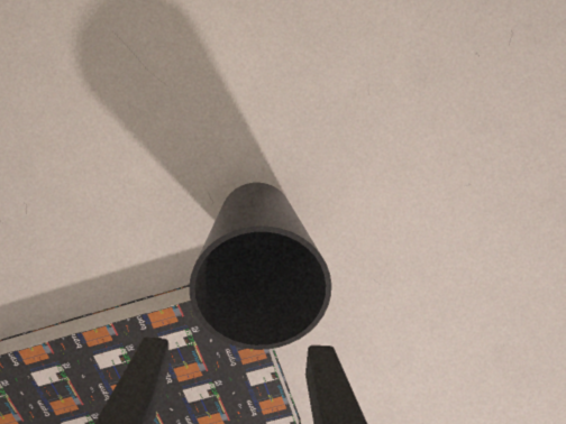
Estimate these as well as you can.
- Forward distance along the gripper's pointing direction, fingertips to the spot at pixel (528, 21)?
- 20.5 centimeters
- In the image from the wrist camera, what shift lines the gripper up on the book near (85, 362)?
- left 12.1 centimeters, down 15.1 centimeters
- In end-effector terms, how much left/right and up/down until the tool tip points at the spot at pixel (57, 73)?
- left 12.3 centimeters, up 6.0 centimeters
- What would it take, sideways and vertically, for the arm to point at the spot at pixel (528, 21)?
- right 17.8 centimeters, up 9.2 centimeters
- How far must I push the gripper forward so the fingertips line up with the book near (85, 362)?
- 19.0 centimeters
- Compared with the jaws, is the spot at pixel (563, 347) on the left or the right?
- right
